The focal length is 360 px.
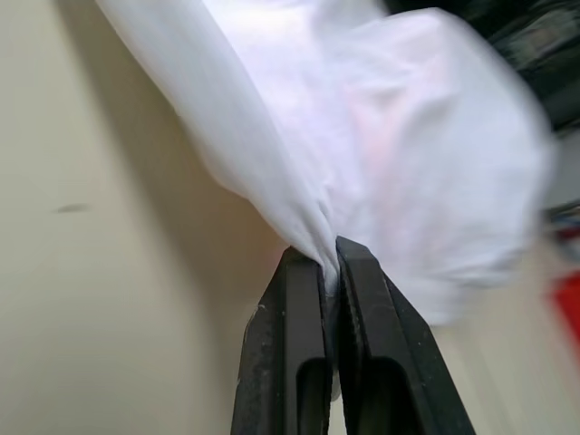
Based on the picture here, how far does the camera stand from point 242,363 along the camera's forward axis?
0.194 feet

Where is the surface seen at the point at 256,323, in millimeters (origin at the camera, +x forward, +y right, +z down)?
(64, -5, 19)

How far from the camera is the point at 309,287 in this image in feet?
0.23

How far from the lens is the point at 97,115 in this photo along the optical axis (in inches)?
4.24

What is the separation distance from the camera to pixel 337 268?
0.08 m

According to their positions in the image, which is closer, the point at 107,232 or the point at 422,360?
the point at 422,360

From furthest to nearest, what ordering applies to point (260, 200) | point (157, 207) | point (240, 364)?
point (157, 207), point (260, 200), point (240, 364)

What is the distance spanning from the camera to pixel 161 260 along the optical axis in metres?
0.10

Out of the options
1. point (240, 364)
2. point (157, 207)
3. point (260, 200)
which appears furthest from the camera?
point (157, 207)

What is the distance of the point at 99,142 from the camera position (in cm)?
10.5

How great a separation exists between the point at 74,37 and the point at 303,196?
96mm

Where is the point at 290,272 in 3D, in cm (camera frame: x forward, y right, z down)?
(7.2, 0.1, 1.1)

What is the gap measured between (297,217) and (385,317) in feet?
0.09

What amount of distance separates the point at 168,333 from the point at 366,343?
0.06 m

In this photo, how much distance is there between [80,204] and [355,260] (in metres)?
0.07

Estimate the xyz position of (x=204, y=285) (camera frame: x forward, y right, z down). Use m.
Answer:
(0.107, -0.025, 0.020)

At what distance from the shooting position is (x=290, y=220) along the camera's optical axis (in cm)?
7.8

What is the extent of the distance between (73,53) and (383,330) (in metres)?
0.12

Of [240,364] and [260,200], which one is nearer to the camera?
[240,364]

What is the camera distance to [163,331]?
9.6 cm

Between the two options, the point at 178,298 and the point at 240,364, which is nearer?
the point at 240,364

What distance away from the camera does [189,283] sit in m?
0.10

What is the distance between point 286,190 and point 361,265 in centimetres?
2.3
